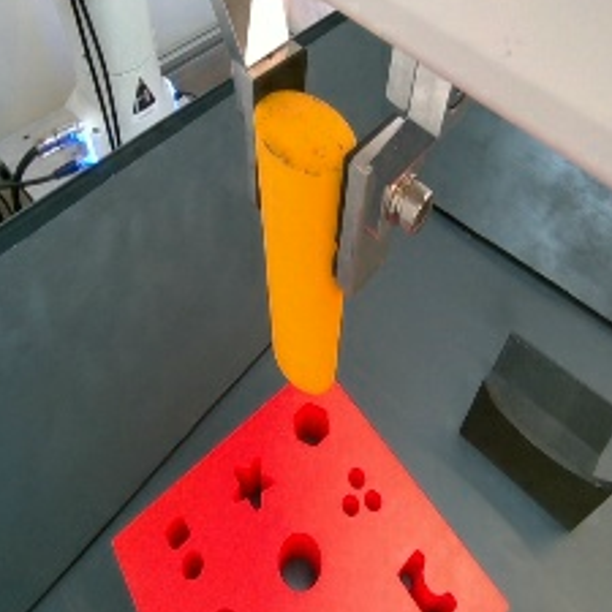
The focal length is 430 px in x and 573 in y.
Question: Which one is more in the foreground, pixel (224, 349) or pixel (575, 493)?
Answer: It looks like pixel (575, 493) is nearer.

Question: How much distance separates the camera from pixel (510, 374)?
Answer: Maybe 48.9 cm.

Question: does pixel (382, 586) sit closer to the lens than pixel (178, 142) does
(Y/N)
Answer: Y.

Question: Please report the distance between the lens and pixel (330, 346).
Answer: Roughly 17.6 cm.

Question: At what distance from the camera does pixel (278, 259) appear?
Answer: Maybe 14.6 cm.

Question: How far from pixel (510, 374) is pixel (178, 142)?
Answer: 41.3 cm or so.

